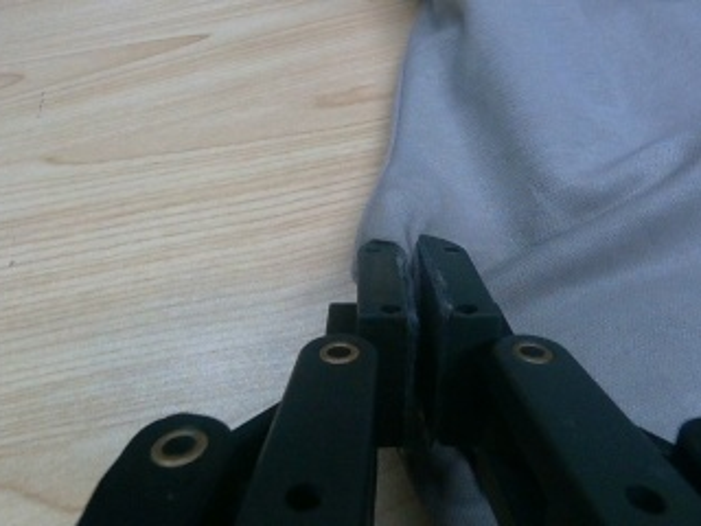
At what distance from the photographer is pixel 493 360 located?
0.072 meters

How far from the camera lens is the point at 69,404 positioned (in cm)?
11.5

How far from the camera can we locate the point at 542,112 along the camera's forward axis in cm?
14.2

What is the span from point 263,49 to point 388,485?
15.9cm

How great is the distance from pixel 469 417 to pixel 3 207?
0.155 m

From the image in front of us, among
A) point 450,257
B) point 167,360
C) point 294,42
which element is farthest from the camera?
point 294,42

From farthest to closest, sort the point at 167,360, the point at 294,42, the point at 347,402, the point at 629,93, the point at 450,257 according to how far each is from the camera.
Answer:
the point at 294,42
the point at 629,93
the point at 167,360
the point at 450,257
the point at 347,402

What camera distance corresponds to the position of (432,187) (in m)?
0.125

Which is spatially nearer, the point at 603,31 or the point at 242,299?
the point at 242,299

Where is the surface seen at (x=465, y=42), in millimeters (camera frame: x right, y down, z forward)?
(40, -76, 162)

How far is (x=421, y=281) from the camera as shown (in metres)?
0.095

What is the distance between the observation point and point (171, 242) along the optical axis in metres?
0.137

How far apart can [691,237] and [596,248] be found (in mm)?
25

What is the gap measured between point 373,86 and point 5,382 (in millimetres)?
137

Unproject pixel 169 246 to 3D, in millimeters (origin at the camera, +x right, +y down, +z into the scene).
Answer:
(-51, -5, 136)

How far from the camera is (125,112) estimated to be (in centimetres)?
16.9

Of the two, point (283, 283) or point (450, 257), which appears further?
point (283, 283)

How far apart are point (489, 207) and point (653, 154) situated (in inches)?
2.10

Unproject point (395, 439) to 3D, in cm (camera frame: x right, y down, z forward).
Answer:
(0.8, 3.0, 8.0)

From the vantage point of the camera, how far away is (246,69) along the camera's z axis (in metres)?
0.175

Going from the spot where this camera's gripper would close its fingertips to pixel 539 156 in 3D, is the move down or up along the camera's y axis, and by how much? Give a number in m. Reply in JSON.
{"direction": "up", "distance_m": 0.037}

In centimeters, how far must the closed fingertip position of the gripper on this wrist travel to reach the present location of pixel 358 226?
2.2

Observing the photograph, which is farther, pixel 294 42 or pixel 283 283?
pixel 294 42

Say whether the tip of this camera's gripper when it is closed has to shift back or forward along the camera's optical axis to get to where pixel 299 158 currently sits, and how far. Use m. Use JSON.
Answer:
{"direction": "forward", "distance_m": 0.035}

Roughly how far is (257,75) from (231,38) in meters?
0.027

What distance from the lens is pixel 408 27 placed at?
0.178m

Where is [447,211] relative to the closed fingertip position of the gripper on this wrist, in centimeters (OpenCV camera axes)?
(1.2, -2.1, 0.7)
